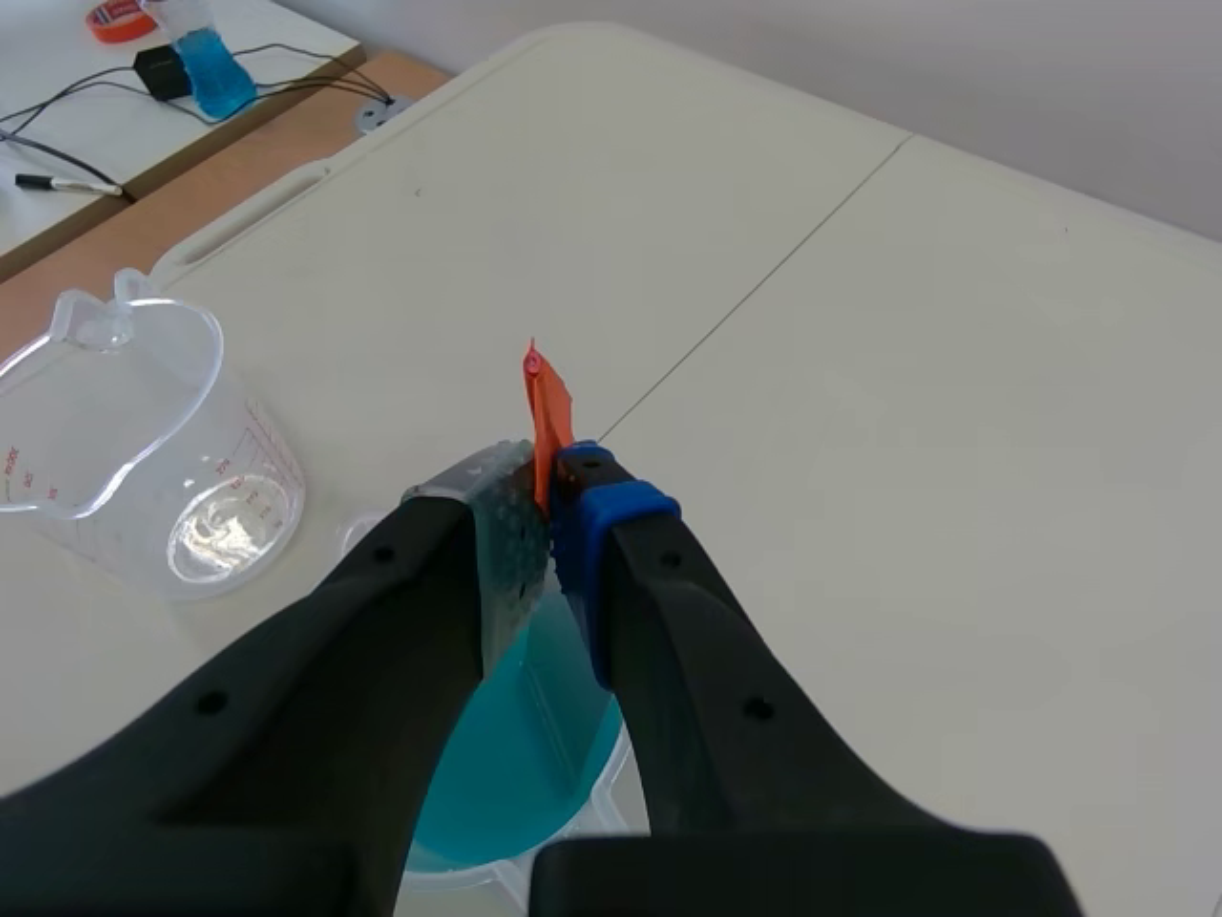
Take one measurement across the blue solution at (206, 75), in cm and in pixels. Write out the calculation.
Physical size ≈ 5.9 cm
Opposite edges: (190, 85), (234, 58)
Size in the image = √((234 - 190)² + (85 - 58)²) = 52 px
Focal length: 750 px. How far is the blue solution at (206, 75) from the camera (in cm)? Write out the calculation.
Depth = focal length · physical size / size in the image = 750 · 5.9 / 52 = 85.1 cm
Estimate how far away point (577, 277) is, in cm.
38.4
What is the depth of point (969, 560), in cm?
28.5
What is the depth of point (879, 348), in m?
0.34
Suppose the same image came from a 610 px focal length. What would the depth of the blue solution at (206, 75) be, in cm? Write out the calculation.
Depth = focal length · physical size / size in the image = 610 · 5.9 / 52 = 69.2 cm
